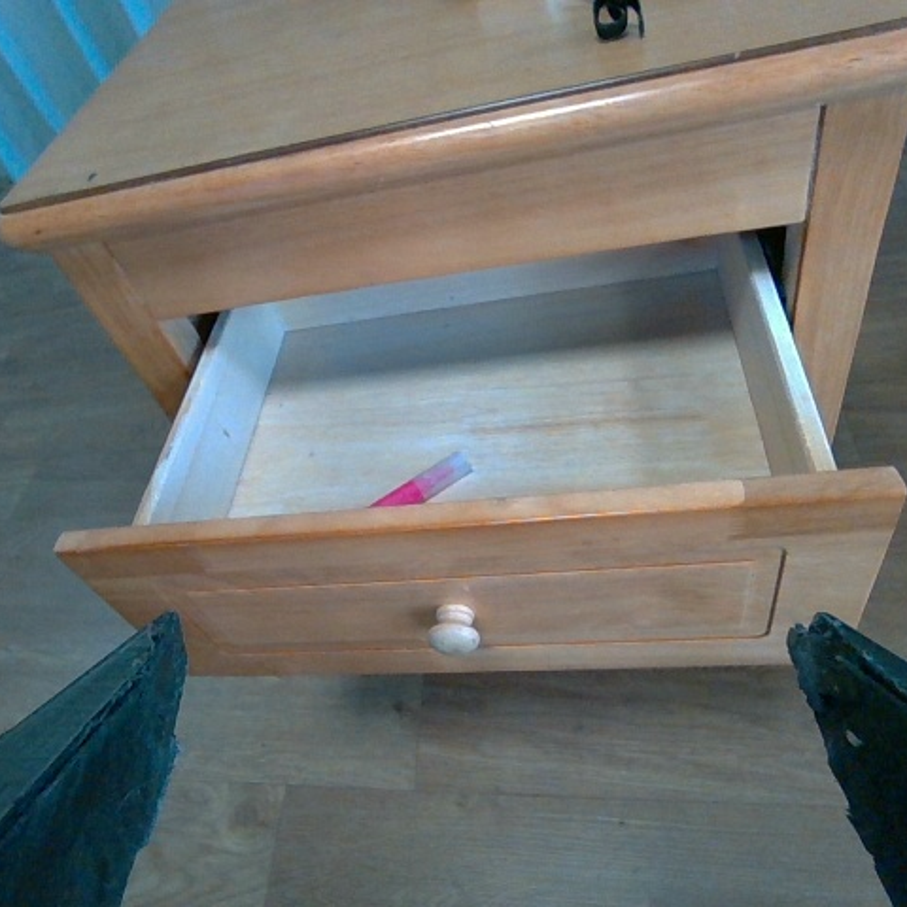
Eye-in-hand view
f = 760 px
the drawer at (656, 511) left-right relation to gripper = right
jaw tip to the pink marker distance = 14.3 in
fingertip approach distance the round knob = 7.2 in
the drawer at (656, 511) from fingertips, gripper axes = right 3.3 in, down 3.6 in and forward 6.5 in
